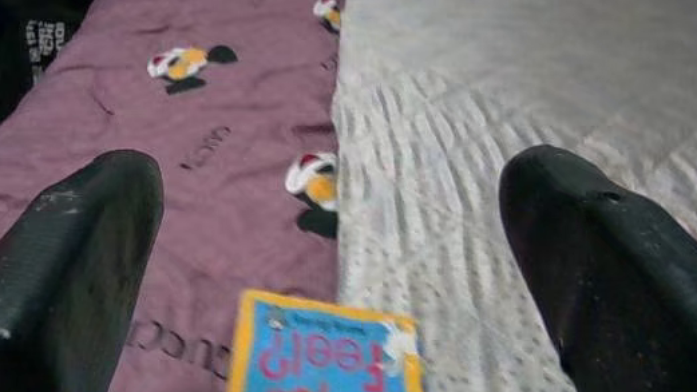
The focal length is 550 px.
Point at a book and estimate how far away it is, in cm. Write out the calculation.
Position in the image: (325, 380)
Endpoints: (230, 379), (420, 379)
Size in the image = 420 - 230 = 190 px
Actual size ~ 15.9 cm
Depth = focal length * actual size / size in the image = 550 * 15.9 / 190 = 46.0 cm
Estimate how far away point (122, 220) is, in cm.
8.3
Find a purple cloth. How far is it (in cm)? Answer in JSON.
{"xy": [226, 113], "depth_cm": 73.2}
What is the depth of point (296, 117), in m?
0.729
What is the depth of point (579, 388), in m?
0.076
